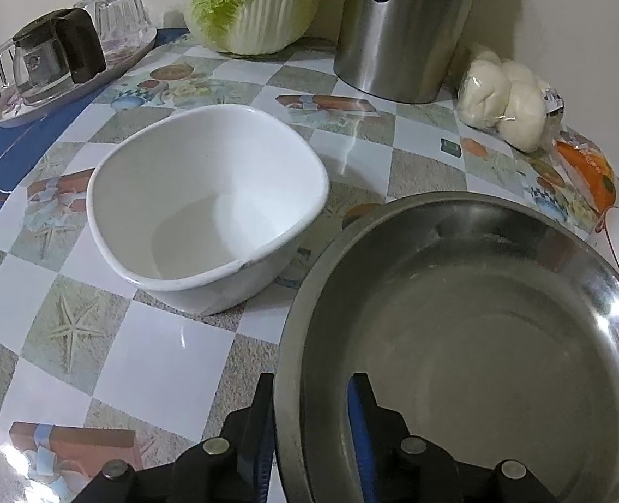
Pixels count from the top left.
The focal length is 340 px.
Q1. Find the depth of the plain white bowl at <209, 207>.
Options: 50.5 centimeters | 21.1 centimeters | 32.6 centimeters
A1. 21.1 centimeters

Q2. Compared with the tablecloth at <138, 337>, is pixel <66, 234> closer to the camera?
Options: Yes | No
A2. No

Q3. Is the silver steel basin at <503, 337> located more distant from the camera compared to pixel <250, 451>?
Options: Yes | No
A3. Yes

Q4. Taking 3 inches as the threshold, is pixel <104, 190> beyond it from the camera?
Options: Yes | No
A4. Yes

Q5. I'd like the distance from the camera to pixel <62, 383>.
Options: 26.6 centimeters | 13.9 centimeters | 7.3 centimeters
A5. 13.9 centimeters

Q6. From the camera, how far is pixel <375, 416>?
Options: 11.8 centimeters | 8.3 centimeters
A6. 8.3 centimeters

